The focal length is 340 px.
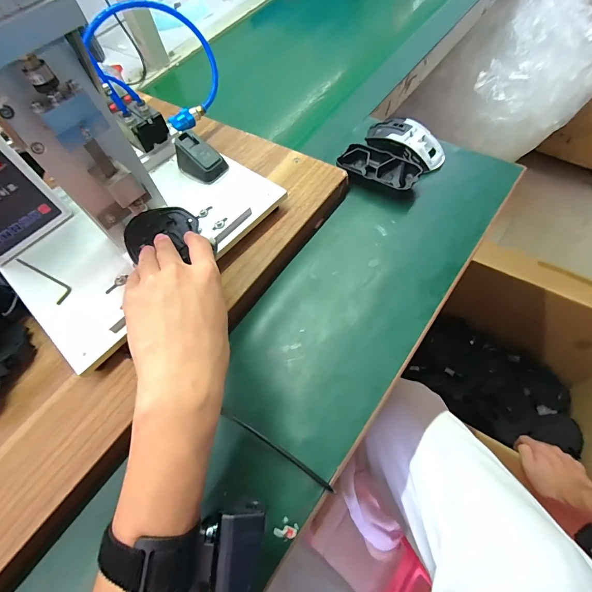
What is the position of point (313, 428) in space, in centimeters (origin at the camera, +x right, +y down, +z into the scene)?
(1.7, 12.8, 33.4)

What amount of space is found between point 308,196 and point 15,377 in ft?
1.271

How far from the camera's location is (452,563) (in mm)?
395

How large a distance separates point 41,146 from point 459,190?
475 millimetres

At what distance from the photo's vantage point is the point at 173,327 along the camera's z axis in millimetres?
245

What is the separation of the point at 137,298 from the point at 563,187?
1719 mm

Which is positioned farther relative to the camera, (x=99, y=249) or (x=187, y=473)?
(x=99, y=249)

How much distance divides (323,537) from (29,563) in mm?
781

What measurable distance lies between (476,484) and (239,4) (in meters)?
1.119

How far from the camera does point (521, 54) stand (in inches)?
34.01

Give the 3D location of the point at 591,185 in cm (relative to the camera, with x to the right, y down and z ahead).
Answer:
(117.2, -43.8, 136.7)

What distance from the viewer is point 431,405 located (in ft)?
1.640

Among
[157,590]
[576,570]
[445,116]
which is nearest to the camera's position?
[157,590]

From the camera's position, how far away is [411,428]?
459 millimetres

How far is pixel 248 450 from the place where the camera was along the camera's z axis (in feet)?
1.119

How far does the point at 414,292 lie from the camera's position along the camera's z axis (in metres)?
0.397

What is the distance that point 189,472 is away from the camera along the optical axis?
0.722ft

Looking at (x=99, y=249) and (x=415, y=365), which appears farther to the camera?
(x=415, y=365)

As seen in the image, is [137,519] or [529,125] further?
[529,125]

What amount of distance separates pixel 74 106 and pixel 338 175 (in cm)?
30.6

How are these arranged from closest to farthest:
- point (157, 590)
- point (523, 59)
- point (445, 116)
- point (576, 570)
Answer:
point (157, 590)
point (576, 570)
point (523, 59)
point (445, 116)

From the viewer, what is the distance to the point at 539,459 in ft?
1.923

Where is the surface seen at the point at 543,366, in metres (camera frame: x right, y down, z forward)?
(0.688, 0.197, 0.960)
